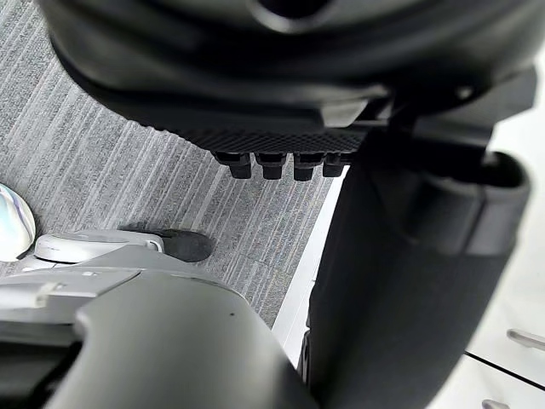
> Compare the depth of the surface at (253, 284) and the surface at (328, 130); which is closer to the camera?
the surface at (328, 130)
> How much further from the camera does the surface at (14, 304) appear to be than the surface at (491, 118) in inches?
1.7 in
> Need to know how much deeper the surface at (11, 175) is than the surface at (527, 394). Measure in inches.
10.5 in
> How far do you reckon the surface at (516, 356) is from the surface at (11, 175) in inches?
30.5 in
